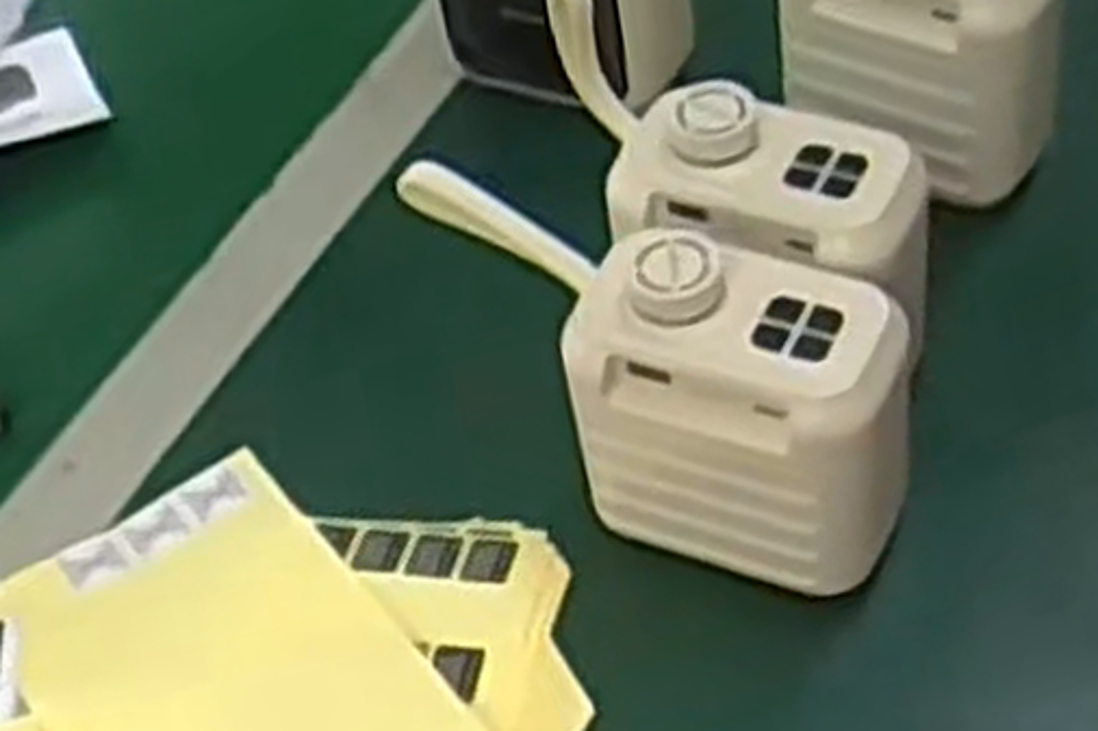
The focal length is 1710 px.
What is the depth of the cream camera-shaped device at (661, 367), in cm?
48.0
